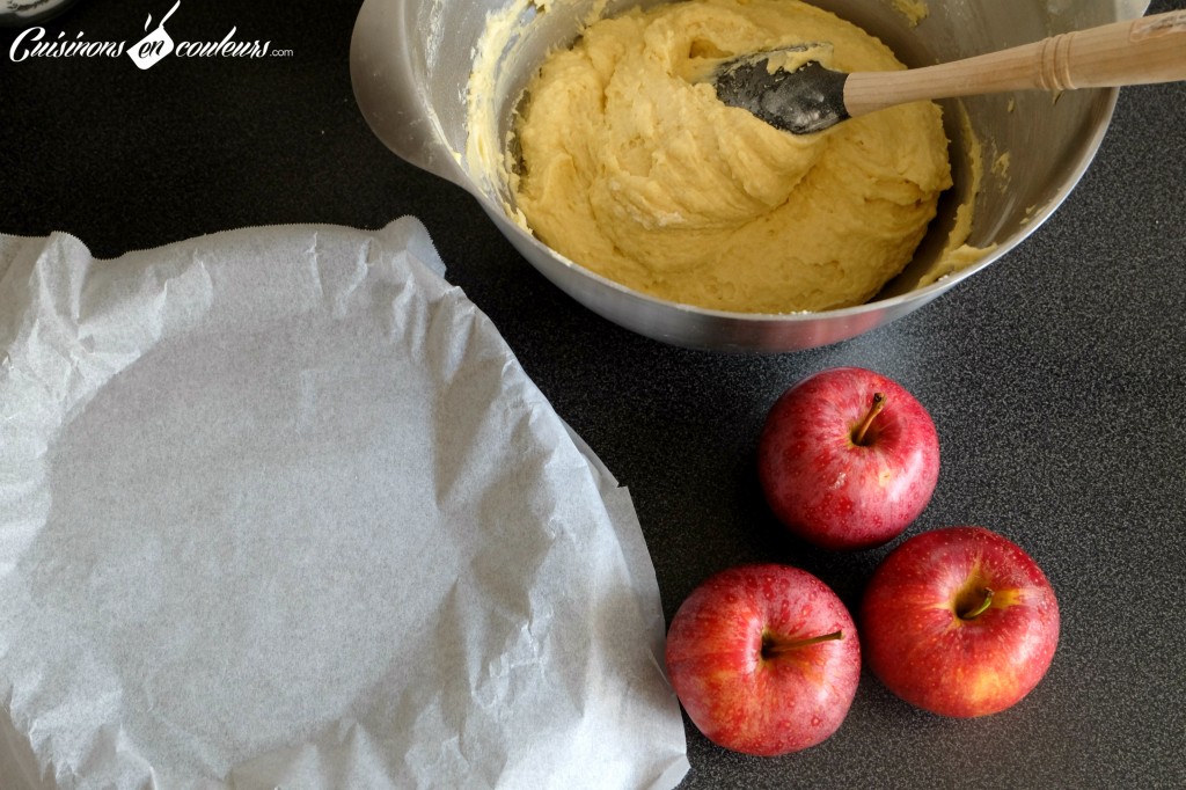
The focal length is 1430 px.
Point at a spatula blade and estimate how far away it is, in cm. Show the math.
Pixel: (784, 93)
Endpoints: (712, 78), (847, 110)
Span in the image = sqrt((847 - 712)^2 + (110 - 78)^2) = 139 px
Real span ≈ 5.5 cm
Distance from the camera = focal length * real span / span in the image = 1430 * 5.5 / 139 = 56.6 cm
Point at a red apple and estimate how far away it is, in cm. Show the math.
Pixel: (958, 622)
Endpoints: (861, 605), (1055, 638)
Span in the image = sqrt((1055 - 861)^2 + (638 - 605)^2) = 197 px
Real span ≈ 7.2 cm
Distance from the camera = focal length * real span / span in the image = 1430 * 7.2 / 197 = 52.3 cm
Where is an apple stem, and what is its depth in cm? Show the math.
Pixel: (793, 644)
Endpoints: (761, 650), (843, 635)
Span in the image = sqrt((843 - 761)^2 + (650 - 635)^2) = 83 px
Real span ≈ 3.0 cm
Distance from the camera = focal length * real span / span in the image = 1430 * 3.0 / 83 = 51.7 cm
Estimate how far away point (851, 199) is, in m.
0.584
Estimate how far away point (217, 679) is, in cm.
53.1
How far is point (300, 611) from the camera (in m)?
0.540
